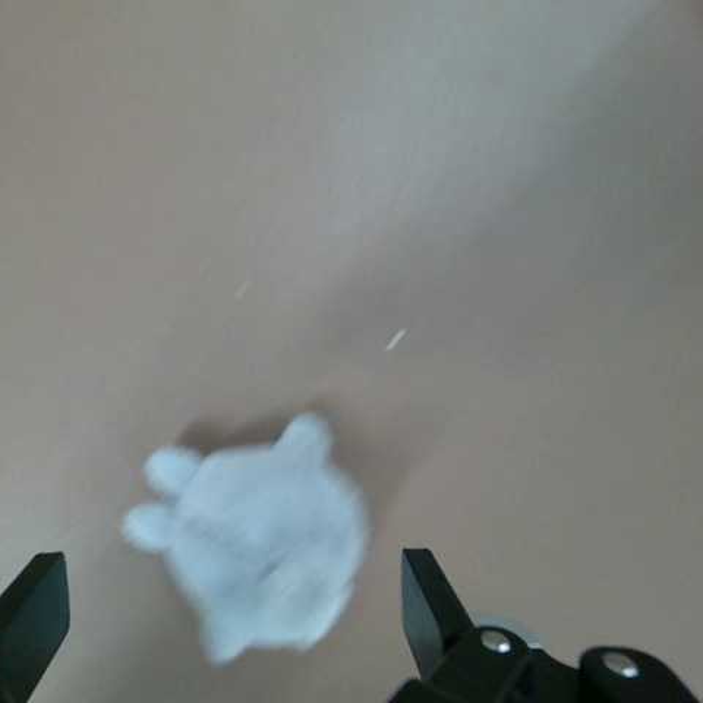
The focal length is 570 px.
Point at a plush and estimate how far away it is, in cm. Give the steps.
Location: (258, 526)
Endpoints: (226, 448), (274, 646)
Size in the image = sqrt((274 - 226)^2 + (646 - 448)^2) = 204 px
Physical size ≈ 10.7 cm
Depth = focal length * physical size / size in the image = 570 * 10.7 / 204 = 29.9 cm
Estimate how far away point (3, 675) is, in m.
0.113
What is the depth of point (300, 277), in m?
0.302
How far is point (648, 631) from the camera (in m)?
0.303
